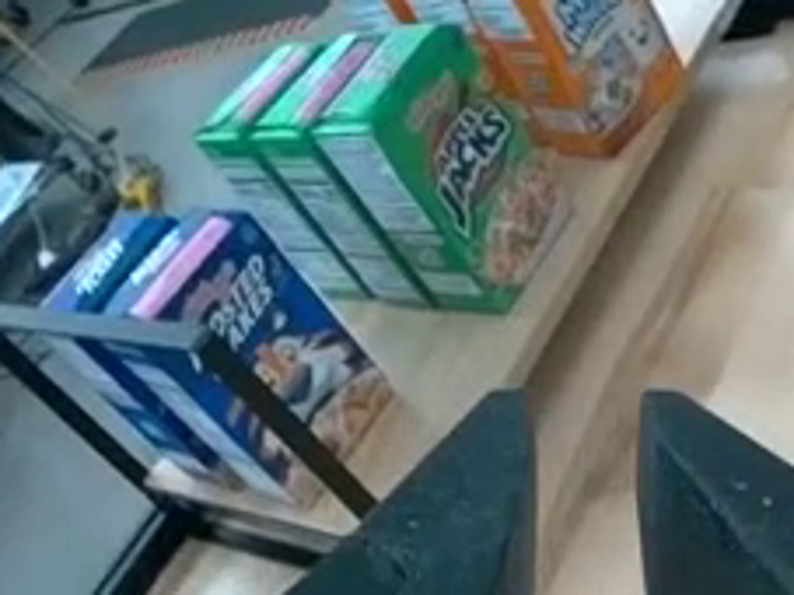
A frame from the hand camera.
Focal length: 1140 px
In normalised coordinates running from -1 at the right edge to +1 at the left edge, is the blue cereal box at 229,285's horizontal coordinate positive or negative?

positive

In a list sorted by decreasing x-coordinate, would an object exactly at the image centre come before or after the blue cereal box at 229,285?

before

